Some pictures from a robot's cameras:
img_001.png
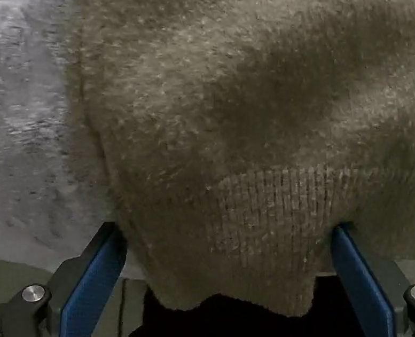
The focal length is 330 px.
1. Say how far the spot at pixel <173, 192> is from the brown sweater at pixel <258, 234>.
2.8 centimeters
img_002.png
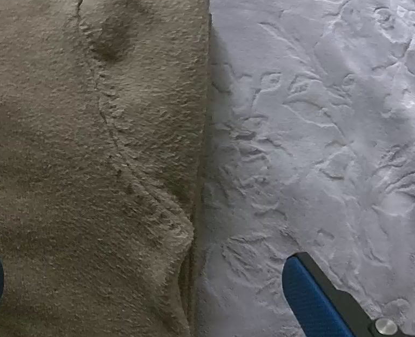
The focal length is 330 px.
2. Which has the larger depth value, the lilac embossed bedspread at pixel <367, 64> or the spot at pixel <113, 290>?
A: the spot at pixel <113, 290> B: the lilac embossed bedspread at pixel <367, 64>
B
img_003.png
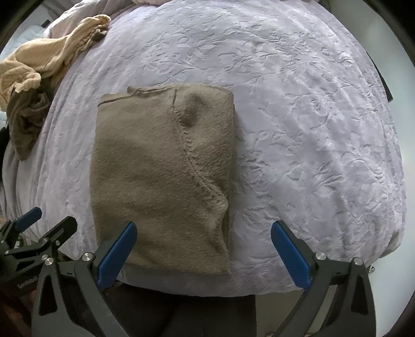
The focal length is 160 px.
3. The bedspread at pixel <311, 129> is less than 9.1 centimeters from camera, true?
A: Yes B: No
B
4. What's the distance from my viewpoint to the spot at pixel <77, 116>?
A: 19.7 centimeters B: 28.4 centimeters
B
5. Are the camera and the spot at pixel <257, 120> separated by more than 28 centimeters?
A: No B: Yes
A
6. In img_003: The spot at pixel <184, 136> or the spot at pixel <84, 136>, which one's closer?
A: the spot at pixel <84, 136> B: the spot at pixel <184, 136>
B
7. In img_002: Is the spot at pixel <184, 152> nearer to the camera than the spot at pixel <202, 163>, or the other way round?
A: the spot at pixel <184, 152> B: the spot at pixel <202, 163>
A
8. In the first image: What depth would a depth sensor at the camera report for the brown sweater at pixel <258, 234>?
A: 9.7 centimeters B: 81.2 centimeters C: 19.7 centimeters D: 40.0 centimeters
A
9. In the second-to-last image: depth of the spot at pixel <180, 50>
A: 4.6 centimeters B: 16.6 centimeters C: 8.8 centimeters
B
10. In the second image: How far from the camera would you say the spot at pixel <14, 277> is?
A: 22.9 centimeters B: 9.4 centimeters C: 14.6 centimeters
C
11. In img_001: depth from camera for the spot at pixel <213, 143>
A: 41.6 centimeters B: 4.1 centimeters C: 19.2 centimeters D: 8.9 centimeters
D
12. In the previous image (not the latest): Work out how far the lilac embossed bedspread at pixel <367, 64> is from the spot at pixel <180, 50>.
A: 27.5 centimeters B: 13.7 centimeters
B
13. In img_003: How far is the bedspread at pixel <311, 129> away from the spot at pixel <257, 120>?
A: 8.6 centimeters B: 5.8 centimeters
A
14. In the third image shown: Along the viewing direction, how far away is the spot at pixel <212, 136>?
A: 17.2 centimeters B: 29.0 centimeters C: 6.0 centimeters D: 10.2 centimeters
A
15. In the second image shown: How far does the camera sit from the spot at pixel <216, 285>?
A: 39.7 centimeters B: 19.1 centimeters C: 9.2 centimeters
B
